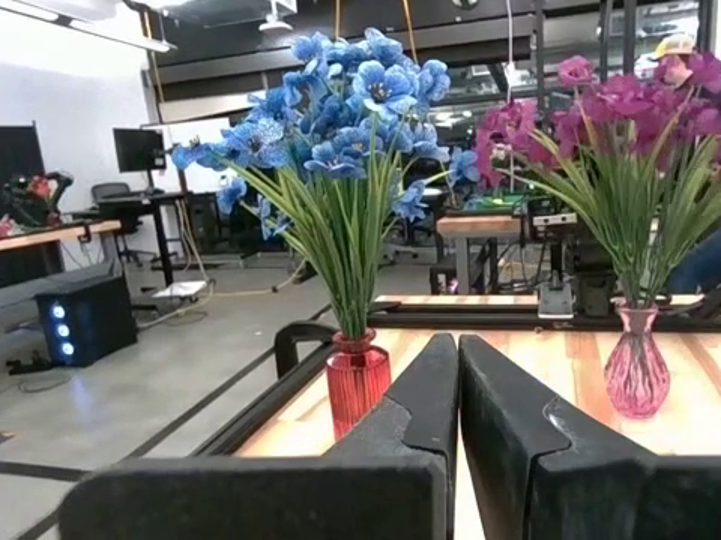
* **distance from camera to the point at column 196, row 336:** 356 cm.
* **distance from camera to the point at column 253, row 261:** 568 cm.
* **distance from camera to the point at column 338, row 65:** 29 cm.
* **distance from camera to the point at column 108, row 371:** 310 cm.
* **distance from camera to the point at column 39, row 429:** 245 cm.
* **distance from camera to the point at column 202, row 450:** 46 cm.
